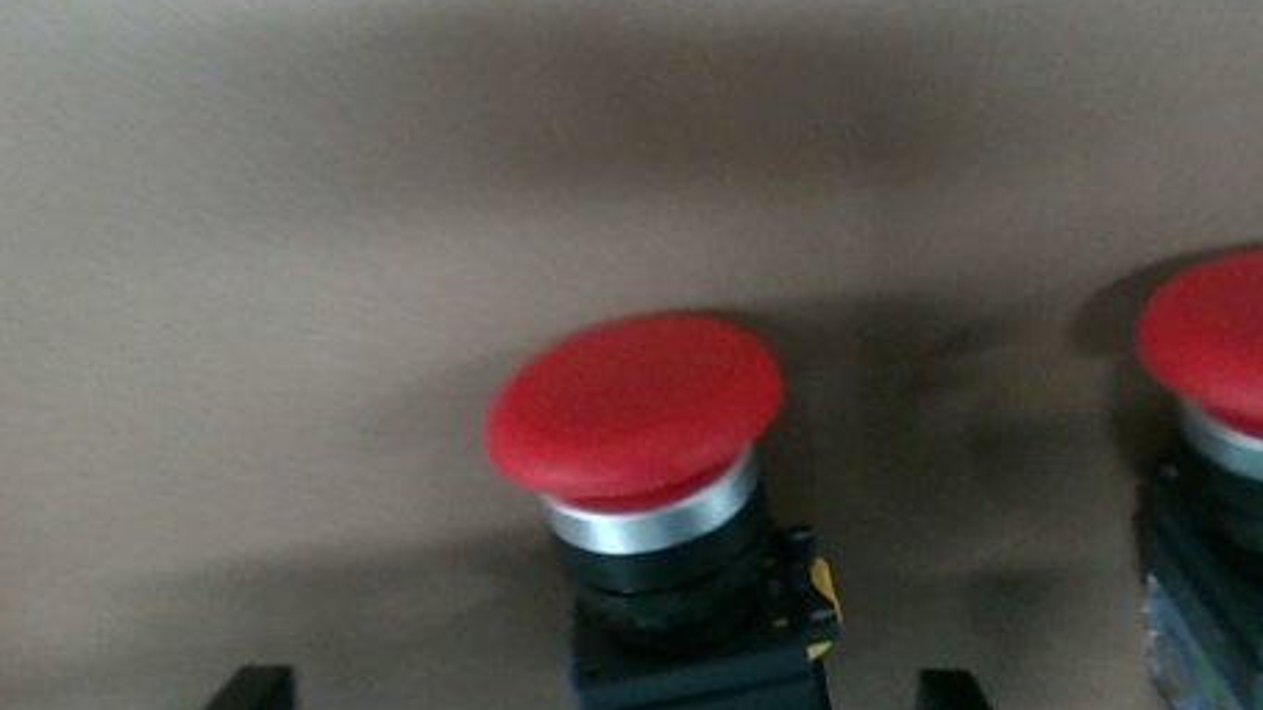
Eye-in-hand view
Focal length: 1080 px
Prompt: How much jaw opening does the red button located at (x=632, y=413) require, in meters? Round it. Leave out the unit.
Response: 0.04

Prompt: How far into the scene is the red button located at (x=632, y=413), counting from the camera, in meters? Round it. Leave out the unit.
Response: 0.14

